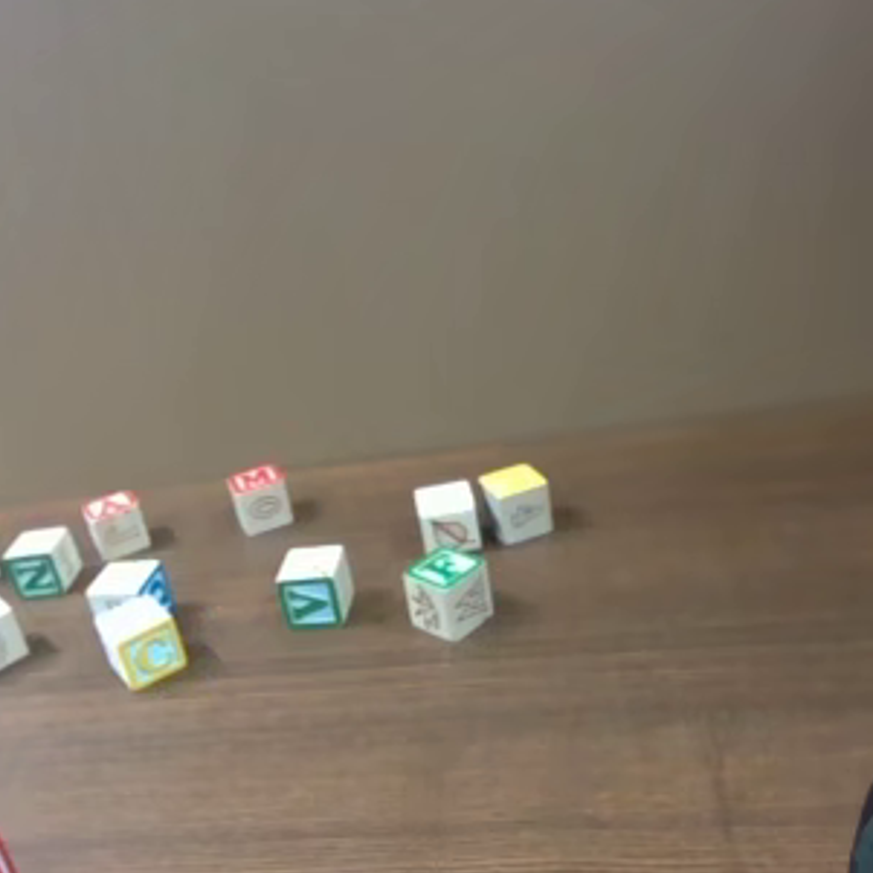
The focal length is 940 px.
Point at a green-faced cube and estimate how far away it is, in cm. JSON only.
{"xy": [314, 569], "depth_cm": 46.3}
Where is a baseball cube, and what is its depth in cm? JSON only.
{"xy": [445, 581], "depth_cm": 42.9}
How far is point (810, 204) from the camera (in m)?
0.544
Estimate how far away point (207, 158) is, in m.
0.561
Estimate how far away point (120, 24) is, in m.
0.530
